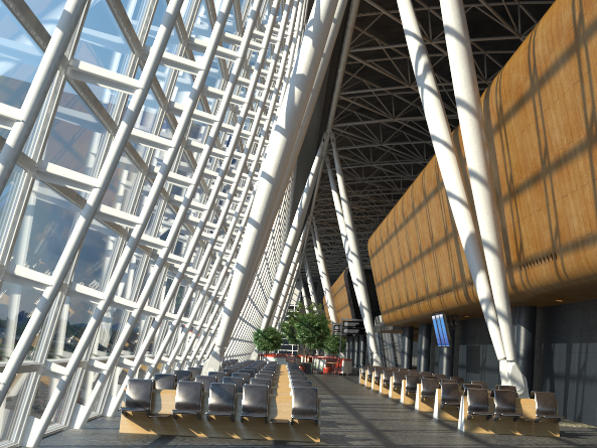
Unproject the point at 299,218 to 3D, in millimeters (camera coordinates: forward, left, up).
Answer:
(53874, -57, 259)

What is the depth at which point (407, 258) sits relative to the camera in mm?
37817

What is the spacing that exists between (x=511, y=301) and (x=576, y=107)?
29.2 ft

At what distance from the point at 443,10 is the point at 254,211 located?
6392mm

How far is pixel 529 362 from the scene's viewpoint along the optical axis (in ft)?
82.4

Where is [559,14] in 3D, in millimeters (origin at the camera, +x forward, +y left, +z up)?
(16321, -4596, 3648)

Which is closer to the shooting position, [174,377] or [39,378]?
[39,378]

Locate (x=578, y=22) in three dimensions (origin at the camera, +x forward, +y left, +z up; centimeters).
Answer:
(1542, -467, 332)

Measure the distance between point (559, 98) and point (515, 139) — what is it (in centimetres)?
307

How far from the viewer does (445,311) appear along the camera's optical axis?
3240 cm

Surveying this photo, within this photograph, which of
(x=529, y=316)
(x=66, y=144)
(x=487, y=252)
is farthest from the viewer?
(x=529, y=316)

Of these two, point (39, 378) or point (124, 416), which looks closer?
point (39, 378)

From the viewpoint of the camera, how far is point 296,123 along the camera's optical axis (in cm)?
2147

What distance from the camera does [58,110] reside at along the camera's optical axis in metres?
9.83

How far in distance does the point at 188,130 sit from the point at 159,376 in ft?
15.9

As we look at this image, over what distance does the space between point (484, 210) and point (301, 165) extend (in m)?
40.6

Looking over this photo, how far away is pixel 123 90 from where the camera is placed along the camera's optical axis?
951cm

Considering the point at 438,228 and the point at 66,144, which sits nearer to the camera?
the point at 66,144

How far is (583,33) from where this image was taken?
50.2ft

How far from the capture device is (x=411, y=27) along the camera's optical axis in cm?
2607

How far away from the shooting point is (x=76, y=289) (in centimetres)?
1189

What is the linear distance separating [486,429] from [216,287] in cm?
1033

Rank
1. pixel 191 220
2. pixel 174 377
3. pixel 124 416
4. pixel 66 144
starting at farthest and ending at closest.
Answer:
1. pixel 191 220
2. pixel 174 377
3. pixel 124 416
4. pixel 66 144
